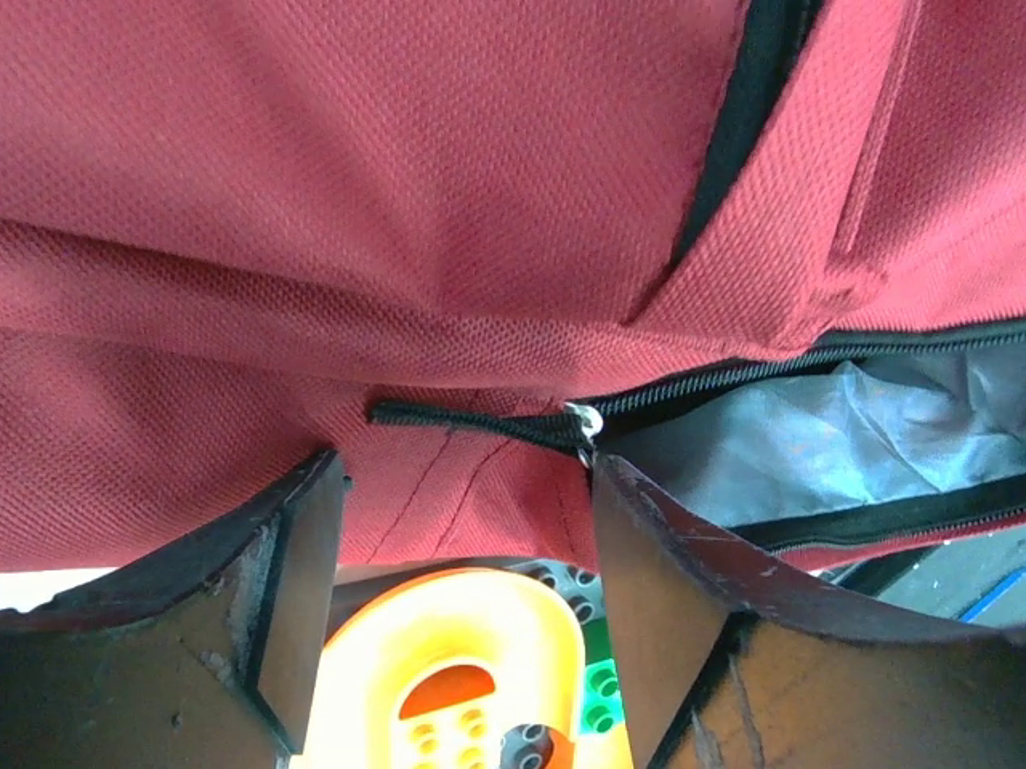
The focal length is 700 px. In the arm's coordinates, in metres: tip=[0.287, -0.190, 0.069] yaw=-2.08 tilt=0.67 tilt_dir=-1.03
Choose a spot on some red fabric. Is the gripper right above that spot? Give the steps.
Red fabric: pixel (170, 225)
Going straight down, the gripper lands at: (447, 457)
Offset right in the picture: about -0.053 m
Offset up in the picture: about 0.055 m
Picture right, in the arm's axes = (cos(yaw), sin(yaw)) = (cos(-2.08), sin(-2.08)) = (-0.487, -0.873)
Picture up, in the arm's axes = (-sin(yaw), cos(yaw)) = (0.873, -0.487)
Move = offset right * picture right + offset up * picture up = -0.053 * (-0.487, -0.873) + 0.055 * (0.873, -0.487) = (0.074, 0.019) m
New position = tip + move = (0.287, -0.190) + (0.074, 0.019) = (0.361, -0.171) m
Length of the move = sqrt(0.074^2 + 0.019^2) = 0.076 m
Lined up (within 0.02 m)? 0.076 >= 0.02, so no
